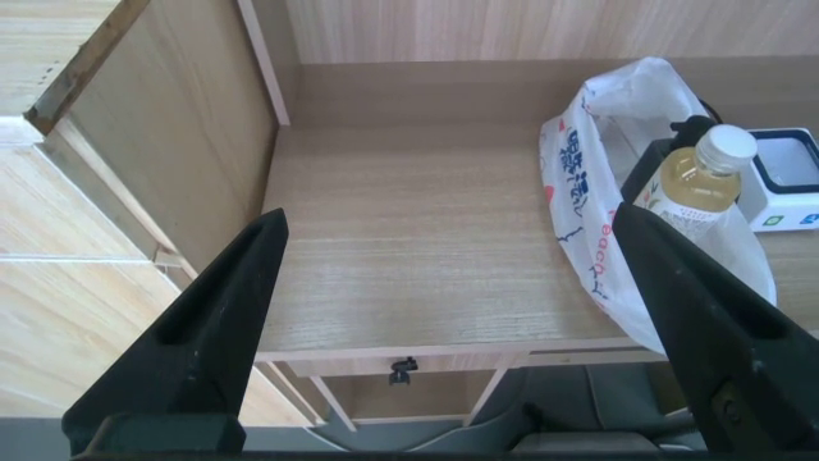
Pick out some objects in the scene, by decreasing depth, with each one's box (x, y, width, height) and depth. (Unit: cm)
1. wooden cabinet: [0, 0, 819, 430]; 58.4 cm
2. black clip: [389, 357, 29, 28]; 47.5 cm
3. white electronic device: [737, 128, 82, 104]; 47.2 cm
4. white plastic bag: [540, 58, 235, 295]; 45.5 cm
5. black plastic object: [621, 115, 96, 89]; 42.2 cm
6. clear bottle: [635, 124, 123, 117]; 36.6 cm

